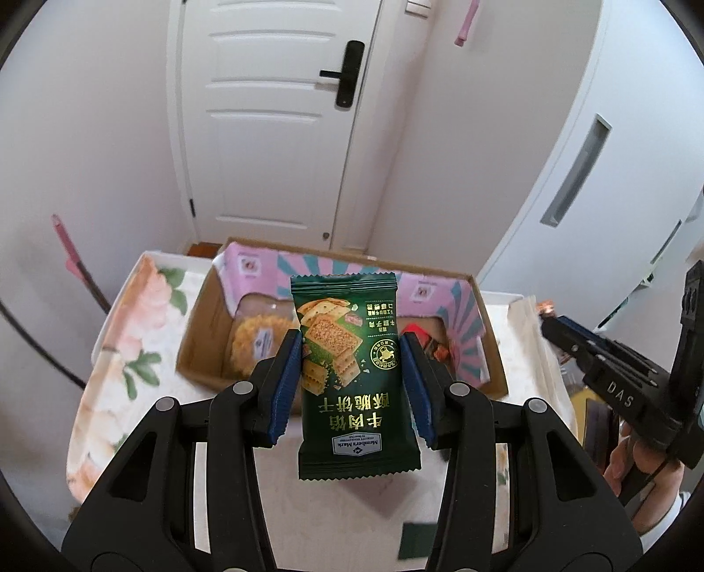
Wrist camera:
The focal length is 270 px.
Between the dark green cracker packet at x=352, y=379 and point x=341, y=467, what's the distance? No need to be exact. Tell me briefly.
They're about 40 mm apart.

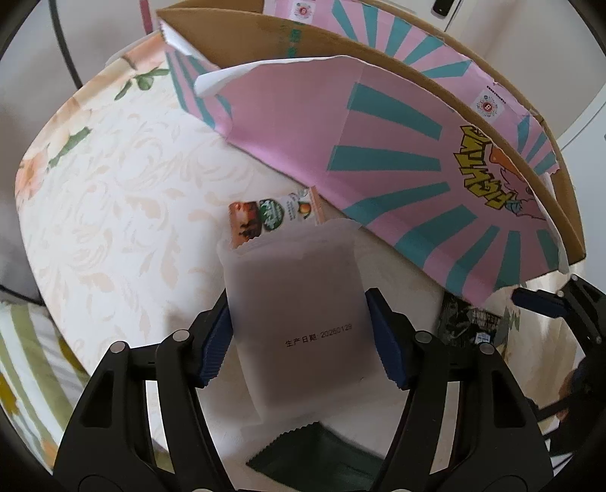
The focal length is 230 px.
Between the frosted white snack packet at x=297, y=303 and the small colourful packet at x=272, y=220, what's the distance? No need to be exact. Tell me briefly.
They're about 58 mm apart.

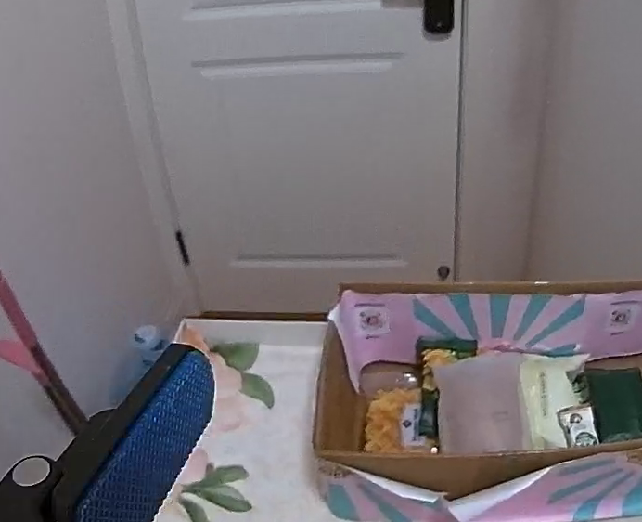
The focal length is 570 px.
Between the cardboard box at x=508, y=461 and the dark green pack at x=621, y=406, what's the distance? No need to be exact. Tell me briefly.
They're about 146 mm apart.

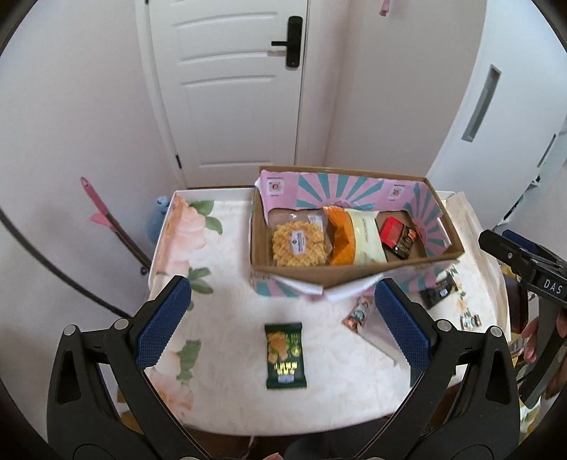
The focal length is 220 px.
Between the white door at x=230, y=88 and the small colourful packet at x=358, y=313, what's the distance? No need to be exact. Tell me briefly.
They're about 1085 mm apart.

